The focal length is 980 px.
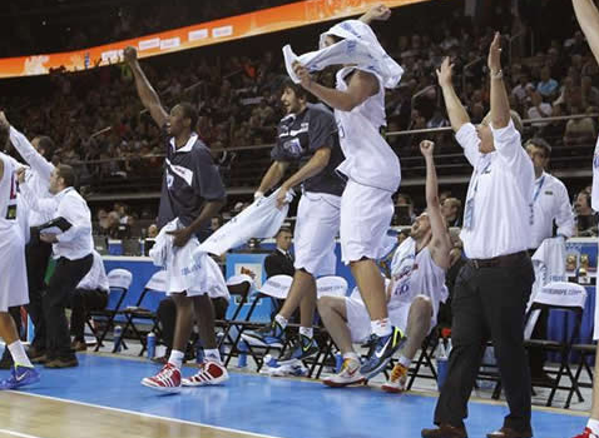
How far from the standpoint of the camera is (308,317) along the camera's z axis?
7.76 m

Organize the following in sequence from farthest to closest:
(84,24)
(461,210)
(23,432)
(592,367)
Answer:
(84,24), (461,210), (592,367), (23,432)

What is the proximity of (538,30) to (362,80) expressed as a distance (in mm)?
13345

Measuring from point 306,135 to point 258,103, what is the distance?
15.5 meters

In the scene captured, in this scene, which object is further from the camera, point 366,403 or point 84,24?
point 84,24

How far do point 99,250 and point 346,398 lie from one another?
7.94 meters

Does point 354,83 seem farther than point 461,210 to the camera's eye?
No

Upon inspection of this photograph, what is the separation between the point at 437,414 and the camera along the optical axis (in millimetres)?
5485

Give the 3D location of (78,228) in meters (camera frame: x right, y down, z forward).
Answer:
(-2.09, 0.09, 9.30)

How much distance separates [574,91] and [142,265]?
23.6ft

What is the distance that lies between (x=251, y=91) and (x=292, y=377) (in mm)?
16322

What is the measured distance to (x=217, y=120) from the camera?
2380cm

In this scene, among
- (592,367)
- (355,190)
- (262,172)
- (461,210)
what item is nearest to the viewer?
(355,190)

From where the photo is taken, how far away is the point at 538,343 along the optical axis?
7.06 metres

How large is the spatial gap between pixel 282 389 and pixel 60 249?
292 cm

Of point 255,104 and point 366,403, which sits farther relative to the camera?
point 255,104

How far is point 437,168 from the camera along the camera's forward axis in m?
16.4

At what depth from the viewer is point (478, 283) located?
5547mm

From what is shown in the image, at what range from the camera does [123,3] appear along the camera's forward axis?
30628 millimetres

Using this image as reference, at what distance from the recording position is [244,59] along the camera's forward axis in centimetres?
2635

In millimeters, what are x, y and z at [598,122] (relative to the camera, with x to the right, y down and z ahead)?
(4397, -1430, 14503)

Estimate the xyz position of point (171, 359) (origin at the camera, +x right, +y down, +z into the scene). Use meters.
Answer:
(-0.99, 1.08, 7.58)

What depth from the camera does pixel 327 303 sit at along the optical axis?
769cm
